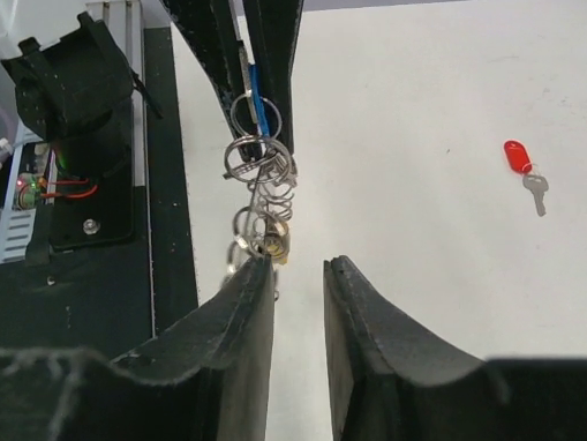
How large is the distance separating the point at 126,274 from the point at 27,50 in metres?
0.19

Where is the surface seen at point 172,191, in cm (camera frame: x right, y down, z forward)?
(-11.6, -2.9, 48.0)

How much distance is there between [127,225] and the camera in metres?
0.44

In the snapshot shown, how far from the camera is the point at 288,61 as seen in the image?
6.22 inches

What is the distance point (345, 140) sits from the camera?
0.53 metres

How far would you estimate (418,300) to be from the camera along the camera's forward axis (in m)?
0.41

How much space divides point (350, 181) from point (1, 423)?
1.538 ft

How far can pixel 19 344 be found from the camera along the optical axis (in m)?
0.38

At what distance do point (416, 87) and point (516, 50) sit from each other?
17.0 centimetres

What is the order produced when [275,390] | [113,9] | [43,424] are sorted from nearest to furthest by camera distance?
[43,424], [275,390], [113,9]

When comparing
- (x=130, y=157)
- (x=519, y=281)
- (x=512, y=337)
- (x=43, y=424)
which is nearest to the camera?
(x=43, y=424)

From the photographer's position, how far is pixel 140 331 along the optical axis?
390mm

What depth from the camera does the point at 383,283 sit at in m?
0.42

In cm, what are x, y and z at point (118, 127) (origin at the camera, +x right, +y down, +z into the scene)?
(-16.6, -8.8, 47.1)

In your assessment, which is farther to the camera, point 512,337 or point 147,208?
point 147,208

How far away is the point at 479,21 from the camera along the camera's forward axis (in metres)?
0.69

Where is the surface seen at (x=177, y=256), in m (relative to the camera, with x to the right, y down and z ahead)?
(-0.100, 0.031, 0.433)

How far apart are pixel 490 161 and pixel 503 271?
0.451 ft

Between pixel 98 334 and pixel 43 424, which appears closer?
pixel 43 424

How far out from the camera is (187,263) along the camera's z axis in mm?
430

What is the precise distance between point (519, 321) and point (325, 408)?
0.17 meters

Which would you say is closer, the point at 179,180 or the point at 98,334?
the point at 98,334

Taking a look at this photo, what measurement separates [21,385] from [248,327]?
0.06 metres
